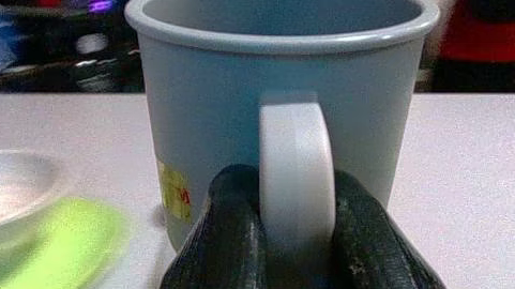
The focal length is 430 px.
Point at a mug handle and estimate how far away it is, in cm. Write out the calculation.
Pixel: (296, 156)
Edges: (260, 212), (334, 210)
Apparent span = √((334 − 260)² + (212 − 210)²) = 74 px
True span ≈ 1.2 cm
Distance from the camera = focal length × true span ÷ apparent span = 430 × 1.2 ÷ 74 = 7.0 cm
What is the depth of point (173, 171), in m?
0.125
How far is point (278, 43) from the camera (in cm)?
8.5
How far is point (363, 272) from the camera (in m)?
0.061
